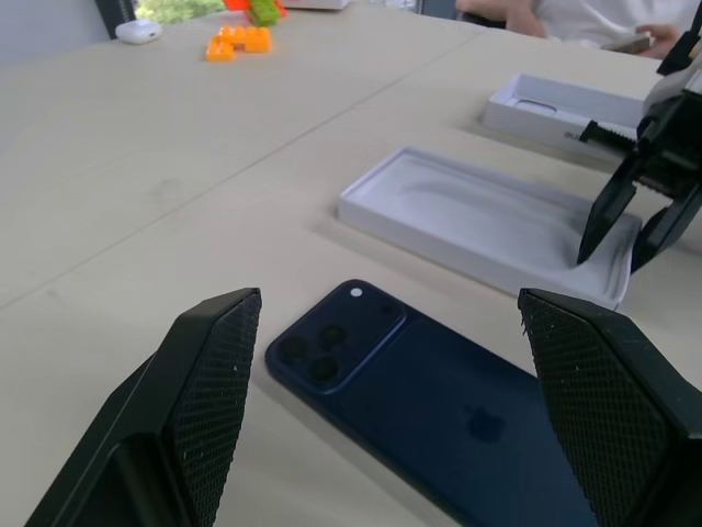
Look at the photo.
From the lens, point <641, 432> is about 6 centimeters away.
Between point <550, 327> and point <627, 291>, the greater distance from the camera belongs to point <627, 291>.
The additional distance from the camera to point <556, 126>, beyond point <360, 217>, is 8 centimeters.
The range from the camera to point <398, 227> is 27 centimeters.
